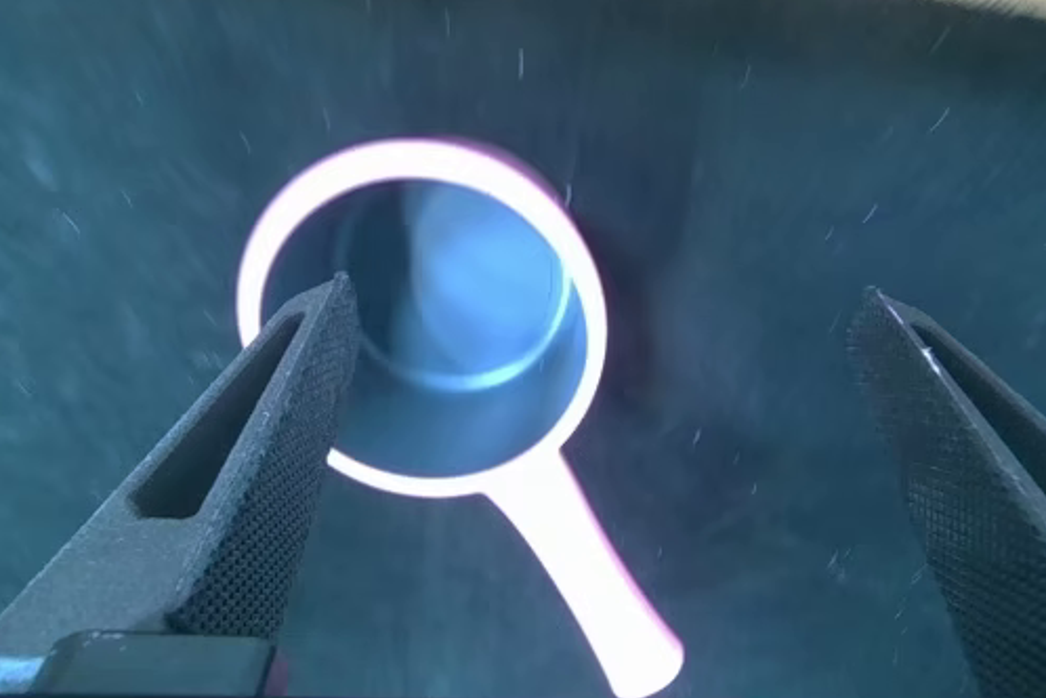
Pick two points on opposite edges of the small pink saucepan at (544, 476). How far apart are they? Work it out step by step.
True size ≈ 15.6 cm
Opposite edges: (323, 160), (680, 669)
Size in the image = sqrt((680 - 323)^2 + (669 - 160)^2) = 622 px
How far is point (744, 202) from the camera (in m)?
0.202
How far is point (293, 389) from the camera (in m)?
0.097
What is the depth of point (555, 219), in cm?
15.1
